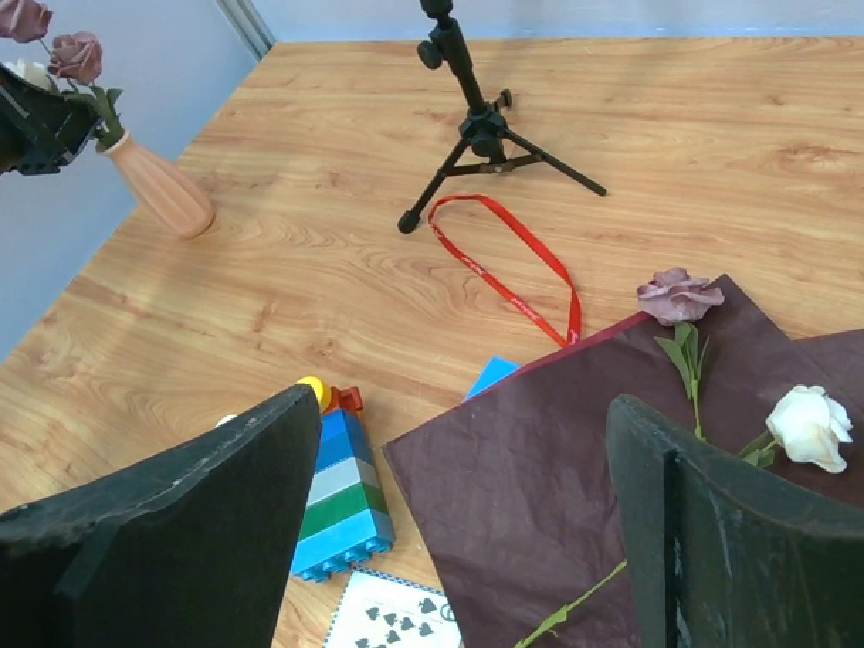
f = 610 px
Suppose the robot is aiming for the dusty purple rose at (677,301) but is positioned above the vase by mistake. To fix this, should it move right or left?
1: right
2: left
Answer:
1: right
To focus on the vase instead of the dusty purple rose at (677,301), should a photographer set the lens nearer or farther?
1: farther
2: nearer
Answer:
1: farther
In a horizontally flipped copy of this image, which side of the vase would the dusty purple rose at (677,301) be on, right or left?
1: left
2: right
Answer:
1: left
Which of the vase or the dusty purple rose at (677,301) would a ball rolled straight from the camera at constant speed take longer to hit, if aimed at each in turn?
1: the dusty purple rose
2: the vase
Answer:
2: the vase
